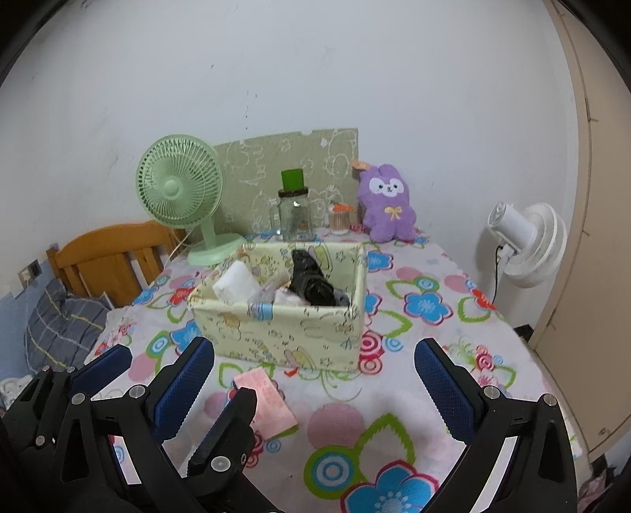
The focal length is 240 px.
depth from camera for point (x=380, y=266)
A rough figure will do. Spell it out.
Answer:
forty-seven centimetres
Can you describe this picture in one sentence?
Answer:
Black gripper jaws reach toward a cloth-covered table holding a storage box, a desk fan, a glass jar and a plush toy, with another fan off to the right.
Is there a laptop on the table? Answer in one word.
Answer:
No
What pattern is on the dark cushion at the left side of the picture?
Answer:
A plaid of thin light lines
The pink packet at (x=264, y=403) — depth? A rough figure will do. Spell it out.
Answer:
twenty-two centimetres
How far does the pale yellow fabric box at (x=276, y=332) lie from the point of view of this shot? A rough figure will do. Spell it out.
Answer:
twenty-four centimetres
